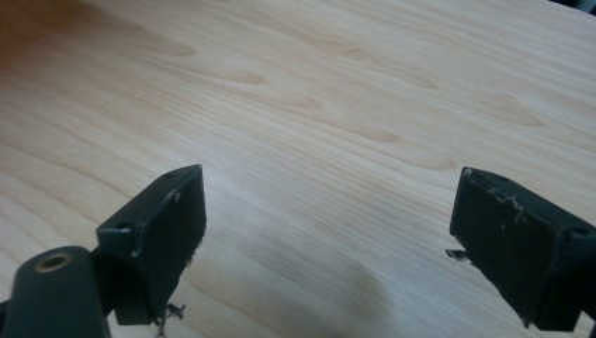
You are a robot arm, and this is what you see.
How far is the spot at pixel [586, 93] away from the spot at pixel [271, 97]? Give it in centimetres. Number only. 22.6
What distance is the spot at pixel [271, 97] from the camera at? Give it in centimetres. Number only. 17.7
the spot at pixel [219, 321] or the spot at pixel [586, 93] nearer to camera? spot at pixel [219, 321]
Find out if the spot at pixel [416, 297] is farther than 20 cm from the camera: no
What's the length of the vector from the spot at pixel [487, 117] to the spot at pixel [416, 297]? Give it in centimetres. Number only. 12.8
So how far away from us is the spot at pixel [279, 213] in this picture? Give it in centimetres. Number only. 13.7
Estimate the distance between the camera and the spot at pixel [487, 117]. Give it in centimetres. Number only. 19.0
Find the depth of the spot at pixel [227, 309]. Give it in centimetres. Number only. 11.3
